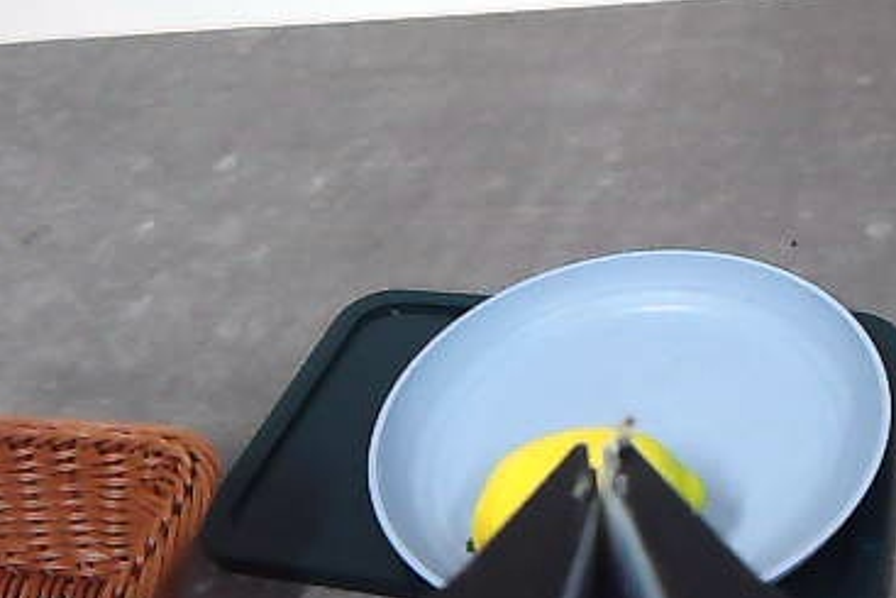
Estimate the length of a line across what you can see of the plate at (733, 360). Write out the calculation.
Actual span ≈ 19.9 cm
Edges: (376, 420), (888, 413)
Span in pixels = √((888 − 376)² + (420 − 413)²) = 512 px
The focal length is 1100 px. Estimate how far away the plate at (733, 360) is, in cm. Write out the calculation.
Distance from the camera = focal length × actual span ÷ span in pixels = 1100 × 19.9 ÷ 512 = 42.8 cm
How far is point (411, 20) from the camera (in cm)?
85.9
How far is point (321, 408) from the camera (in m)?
0.50
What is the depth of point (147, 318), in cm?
59.2
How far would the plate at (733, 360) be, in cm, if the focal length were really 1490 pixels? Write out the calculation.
Distance from the camera = focal length × actual span ÷ span in pixels = 1490 × 19.9 ÷ 512 = 57.9 cm
